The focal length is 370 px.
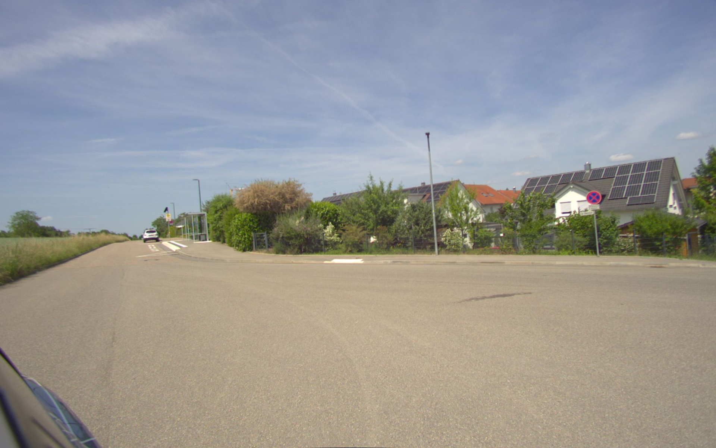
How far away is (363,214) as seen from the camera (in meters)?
25.0

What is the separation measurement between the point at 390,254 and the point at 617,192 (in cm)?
2357

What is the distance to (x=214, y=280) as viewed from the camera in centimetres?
1172

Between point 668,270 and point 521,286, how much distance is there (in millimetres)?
7367

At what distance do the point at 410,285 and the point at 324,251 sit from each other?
1117 centimetres

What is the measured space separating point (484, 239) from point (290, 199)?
1188 centimetres

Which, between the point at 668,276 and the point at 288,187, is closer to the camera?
the point at 668,276

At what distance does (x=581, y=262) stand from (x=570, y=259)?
2.49ft

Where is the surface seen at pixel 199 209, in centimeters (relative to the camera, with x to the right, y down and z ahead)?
(-1513, -125, 3684)

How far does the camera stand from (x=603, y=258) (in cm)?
1611

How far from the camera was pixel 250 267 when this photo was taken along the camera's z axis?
16.3 m

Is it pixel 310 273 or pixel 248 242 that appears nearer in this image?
pixel 310 273

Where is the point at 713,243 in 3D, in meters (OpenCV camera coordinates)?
(19.42, 1.10, 20.02)

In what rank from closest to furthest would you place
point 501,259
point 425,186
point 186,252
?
1. point 501,259
2. point 186,252
3. point 425,186

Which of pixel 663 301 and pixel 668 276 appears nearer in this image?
pixel 663 301

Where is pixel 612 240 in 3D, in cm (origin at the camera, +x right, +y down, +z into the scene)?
(1207, 83, 1729)

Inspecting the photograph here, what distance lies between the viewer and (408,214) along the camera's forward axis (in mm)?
20362

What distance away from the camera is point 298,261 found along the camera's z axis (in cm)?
1865

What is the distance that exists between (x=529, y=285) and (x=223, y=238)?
82.3 feet

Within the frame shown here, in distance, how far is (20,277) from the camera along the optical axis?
44.3ft

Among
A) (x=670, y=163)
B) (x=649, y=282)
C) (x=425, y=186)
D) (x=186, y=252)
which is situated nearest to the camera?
(x=649, y=282)

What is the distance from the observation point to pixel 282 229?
21624 mm

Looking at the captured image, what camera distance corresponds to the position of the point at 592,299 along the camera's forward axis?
305 inches
